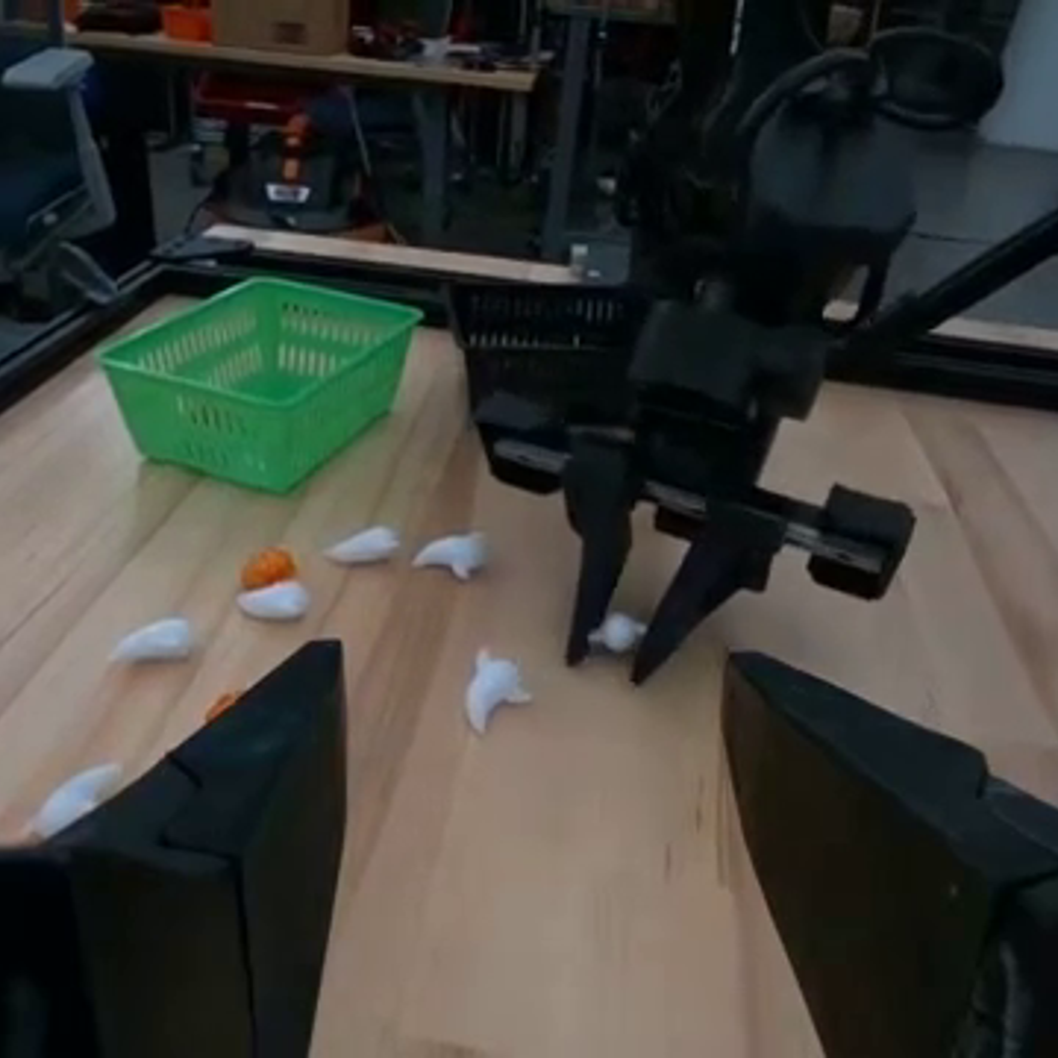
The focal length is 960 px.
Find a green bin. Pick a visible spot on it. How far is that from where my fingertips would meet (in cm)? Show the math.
Where the fingertips would meet: pixel (587, 704), depth ≈ 11.0 cm
Green bin: pixel (289, 407), depth ≈ 43.9 cm
Forward = object depth − fingertip depth = 43.9 − 11.0 = 32.9 cm
Right of the fingertips ≈ -10.7 cm
Down from the fingertips ≈ -7.9 cm
Distance = √(forward² + right² + down²) = √(32.9² + (-10.7)² + (-7.9)²) = 35.5 cm
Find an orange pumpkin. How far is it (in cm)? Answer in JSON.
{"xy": [268, 568], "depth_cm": 40.4}
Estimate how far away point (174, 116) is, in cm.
336.3
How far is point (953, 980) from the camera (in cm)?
6.9
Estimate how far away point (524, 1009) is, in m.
0.259
